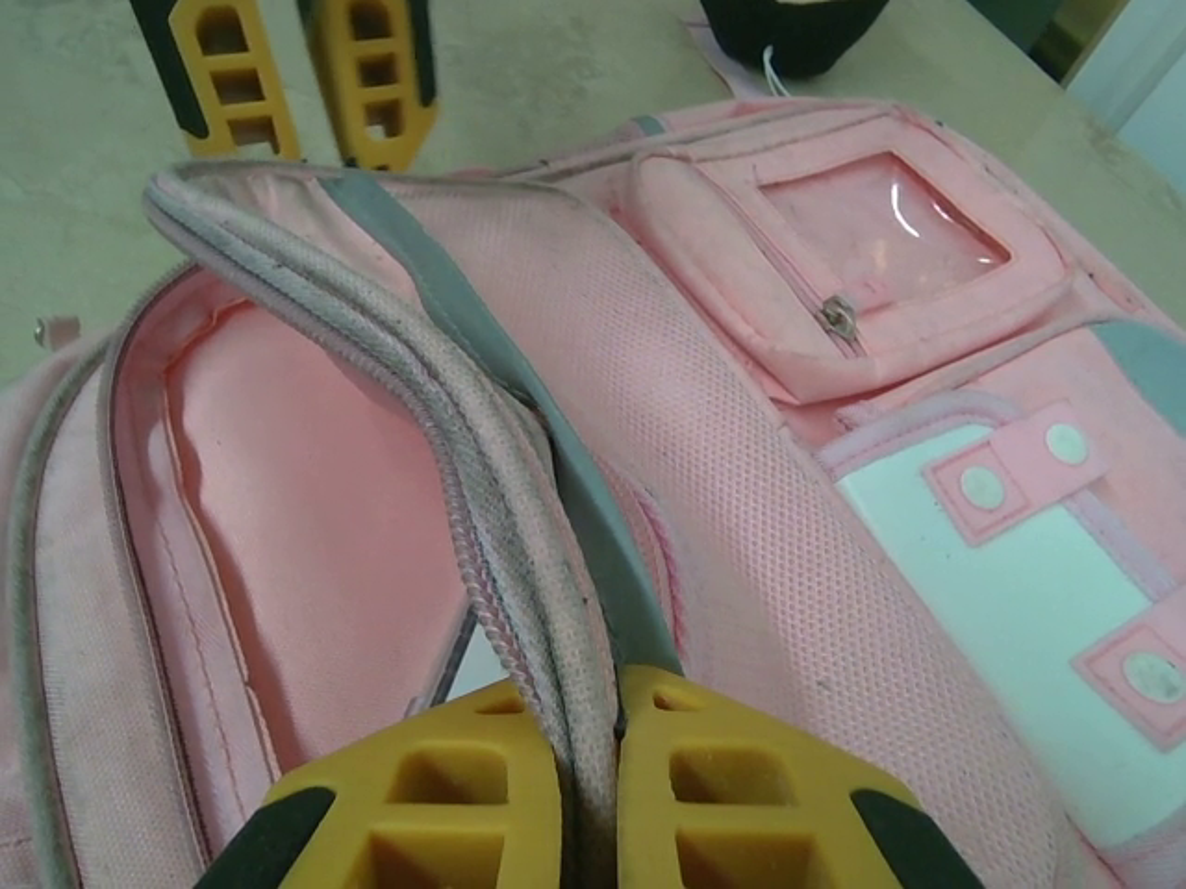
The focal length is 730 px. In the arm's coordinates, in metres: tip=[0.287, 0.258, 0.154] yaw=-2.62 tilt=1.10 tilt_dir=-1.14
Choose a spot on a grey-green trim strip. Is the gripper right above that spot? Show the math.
Grey-green trim strip: at (50, 417)
Spot straight below the gripper: (551, 804)
Error right in the picture ~ -0.123 m
Error up in the picture ~ 0.079 m
Picture right, in the arm's axes = (cos(yaw), sin(yaw)) = (cos(-2.62), sin(-2.62)) = (-0.867, -0.498)
Picture up, in the arm's axes = (-sin(yaw), cos(yaw)) = (0.498, -0.867)
Move = error right * picture right + error up * picture up = -0.123 * (-0.867, -0.498) + 0.079 * (0.498, -0.867) = (0.146, -0.007) m
Target = tip + move = (0.287, 0.258) + (0.146, -0.007) = (0.433, 0.251) m
Distance to move = sqrt(0.146**2 + (-0.007)**2) = 0.146 m
Lined up (within 0.02 m)? 0.146 >= 0.02, so no
